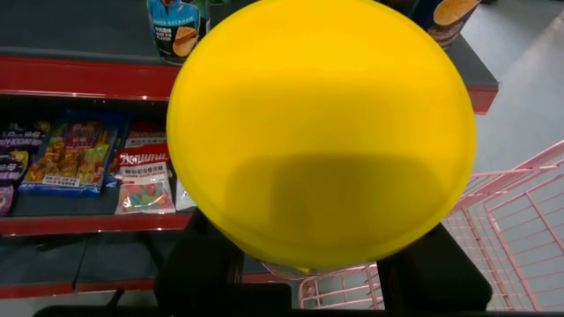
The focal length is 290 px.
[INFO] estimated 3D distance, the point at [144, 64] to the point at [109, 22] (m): 0.100
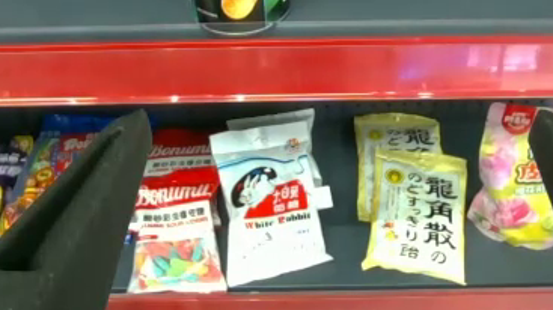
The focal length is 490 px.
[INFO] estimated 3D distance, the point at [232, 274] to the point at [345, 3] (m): 0.431
